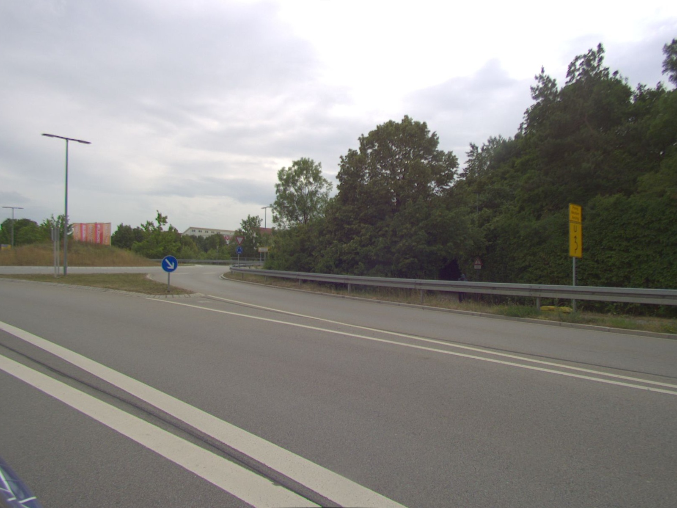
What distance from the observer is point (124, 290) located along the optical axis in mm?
15659

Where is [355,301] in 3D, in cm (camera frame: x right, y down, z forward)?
(59, 163, 1512)

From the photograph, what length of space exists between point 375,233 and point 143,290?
32.9 ft

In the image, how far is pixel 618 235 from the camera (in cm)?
1432

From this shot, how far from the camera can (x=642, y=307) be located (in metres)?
14.0

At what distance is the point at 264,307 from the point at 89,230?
80780 millimetres

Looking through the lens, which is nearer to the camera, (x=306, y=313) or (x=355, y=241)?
(x=306, y=313)

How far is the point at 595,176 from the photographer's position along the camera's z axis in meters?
17.8

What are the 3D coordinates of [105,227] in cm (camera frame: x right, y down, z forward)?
(-4323, -471, 7725)

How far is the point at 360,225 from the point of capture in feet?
67.4

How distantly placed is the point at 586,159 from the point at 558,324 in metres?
11.0

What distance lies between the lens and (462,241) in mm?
19334

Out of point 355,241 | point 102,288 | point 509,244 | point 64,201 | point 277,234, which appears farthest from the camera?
point 277,234

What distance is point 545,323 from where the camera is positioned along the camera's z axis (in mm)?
9903

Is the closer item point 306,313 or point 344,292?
point 306,313

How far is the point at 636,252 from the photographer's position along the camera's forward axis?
1363cm

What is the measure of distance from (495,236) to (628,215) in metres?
9.96

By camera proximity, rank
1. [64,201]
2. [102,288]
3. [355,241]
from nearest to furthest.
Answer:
1. [102,288]
2. [355,241]
3. [64,201]

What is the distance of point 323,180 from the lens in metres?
32.0

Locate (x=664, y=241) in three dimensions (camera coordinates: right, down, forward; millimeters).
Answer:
(9748, -348, 12880)

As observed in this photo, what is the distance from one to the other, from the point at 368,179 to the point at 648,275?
11903 mm

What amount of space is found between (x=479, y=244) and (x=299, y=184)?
16.5 m

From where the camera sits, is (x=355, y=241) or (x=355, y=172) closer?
(x=355, y=241)
